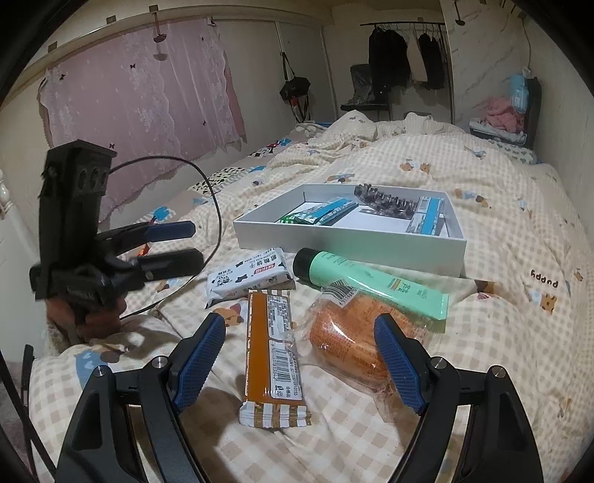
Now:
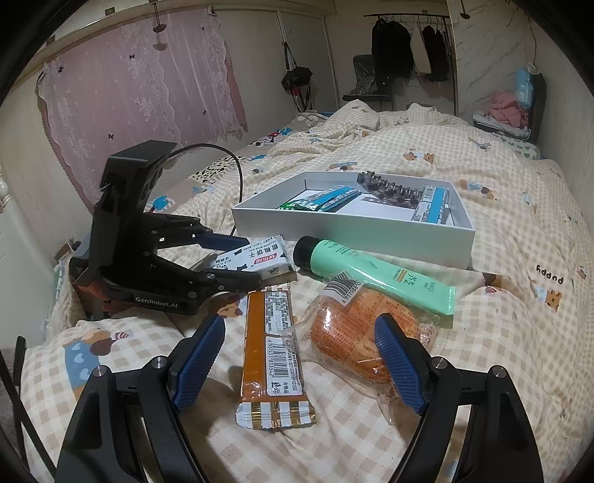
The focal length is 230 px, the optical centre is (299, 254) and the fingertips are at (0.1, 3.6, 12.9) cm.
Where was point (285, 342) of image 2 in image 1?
[286, 348]
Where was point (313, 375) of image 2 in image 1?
[311, 378]
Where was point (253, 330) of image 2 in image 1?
[256, 334]
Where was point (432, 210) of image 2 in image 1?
[426, 220]
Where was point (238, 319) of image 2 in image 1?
[240, 327]
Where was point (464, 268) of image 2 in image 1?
[457, 276]
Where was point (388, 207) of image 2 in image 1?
[384, 218]
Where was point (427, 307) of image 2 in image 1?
[421, 312]
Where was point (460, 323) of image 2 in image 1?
[453, 328]
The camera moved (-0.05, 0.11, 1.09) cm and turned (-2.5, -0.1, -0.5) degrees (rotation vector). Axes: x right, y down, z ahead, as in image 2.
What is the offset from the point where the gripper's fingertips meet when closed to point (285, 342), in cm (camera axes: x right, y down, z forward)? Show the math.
Same point in image 1: (286, 348)
Lens distortion: small
Corrected for the turn = (286, 348) rotated by (2.5, 0.1, 0.5) degrees = (286, 336)
Disparity in y = 336 - 342 = -6 px, too small to triangulate
Depth by eye ≈ 13.6 cm
Right of the camera ≈ -0.9 cm
Down from the camera ≈ 5.5 cm
From the fingertips = (right, down, depth) - fingertips = (-0.9, 5.5, 13.6) - (0.1, 3.6, 12.9) = (-1.0, 1.9, 0.7) cm
Between the fingers? no
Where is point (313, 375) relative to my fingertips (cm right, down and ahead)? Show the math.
Same point in image 1: (311, 378)
Lens distortion: too large to triangulate
Depth by eye ≈ 11.9 cm
Right of the camera ≈ 0.8 cm
Down from the camera ≈ 7.0 cm
From the fingertips = (right, down, depth) - fingertips = (0.8, 7.0, 11.9) - (0.1, 3.6, 12.9) = (0.7, 3.4, -1.0) cm
Between the fingers? no
